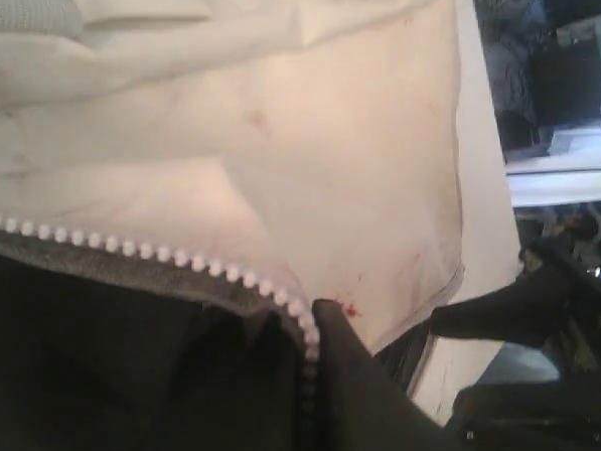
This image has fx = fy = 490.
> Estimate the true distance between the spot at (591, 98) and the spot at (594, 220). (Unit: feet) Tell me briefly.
Estimated: 4 feet.
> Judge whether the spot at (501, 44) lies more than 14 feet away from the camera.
no
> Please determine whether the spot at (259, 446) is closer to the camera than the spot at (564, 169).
yes
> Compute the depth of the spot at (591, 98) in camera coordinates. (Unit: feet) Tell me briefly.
It's roughly 11 feet from the lens.
